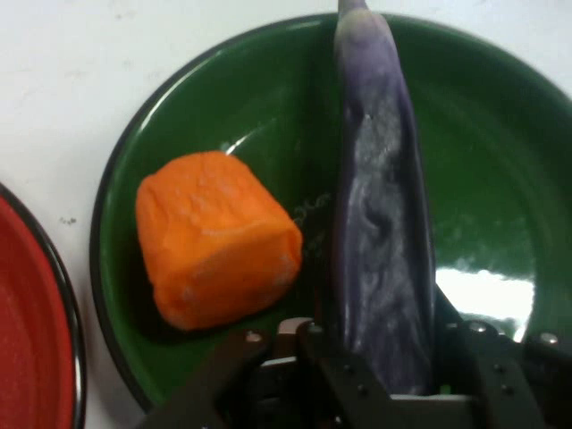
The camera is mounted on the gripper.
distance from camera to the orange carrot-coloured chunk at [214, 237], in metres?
That's 0.181 m.

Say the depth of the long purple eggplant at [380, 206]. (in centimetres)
16.8 cm from the camera.

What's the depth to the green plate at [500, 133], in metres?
Somewhere near 0.267 m.

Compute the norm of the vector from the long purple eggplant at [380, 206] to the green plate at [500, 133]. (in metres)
The distance is about 0.130 m.

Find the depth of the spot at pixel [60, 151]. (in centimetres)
Estimated at 26.5 cm.

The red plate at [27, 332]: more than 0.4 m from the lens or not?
no

